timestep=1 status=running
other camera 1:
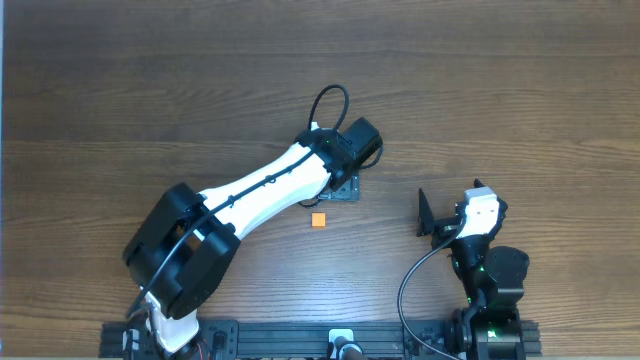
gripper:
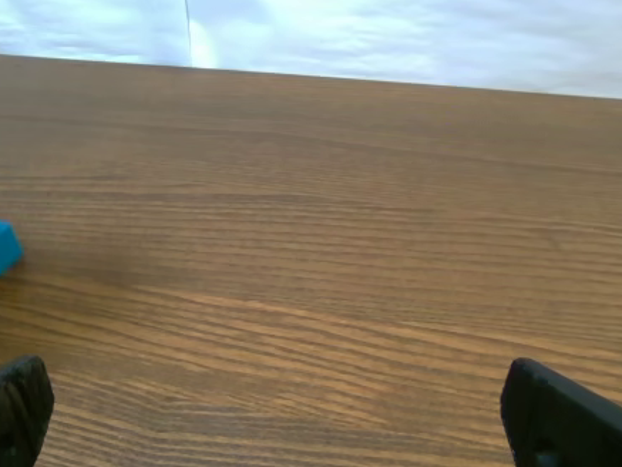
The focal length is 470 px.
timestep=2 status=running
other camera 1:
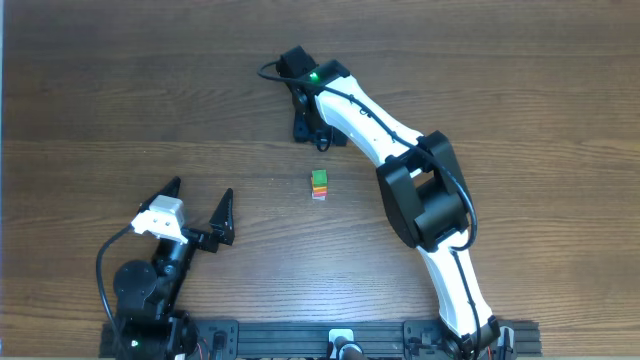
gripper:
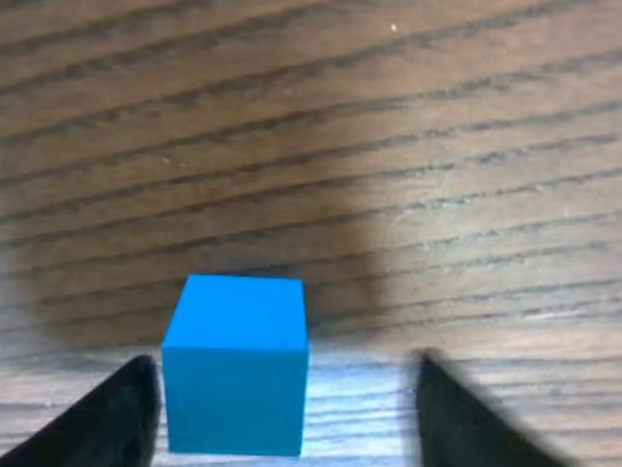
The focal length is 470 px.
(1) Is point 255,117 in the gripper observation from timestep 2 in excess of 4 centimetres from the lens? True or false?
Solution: True
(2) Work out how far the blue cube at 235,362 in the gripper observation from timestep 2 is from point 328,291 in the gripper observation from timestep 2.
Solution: Approx. 3.4 centimetres
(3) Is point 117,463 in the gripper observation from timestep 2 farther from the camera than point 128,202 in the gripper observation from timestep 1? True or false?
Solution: False
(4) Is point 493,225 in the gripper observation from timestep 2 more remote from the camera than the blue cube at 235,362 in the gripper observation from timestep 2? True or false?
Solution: True
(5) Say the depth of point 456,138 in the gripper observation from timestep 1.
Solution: Approx. 47.2 centimetres
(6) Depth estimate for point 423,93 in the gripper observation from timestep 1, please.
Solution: Approx. 55.2 centimetres
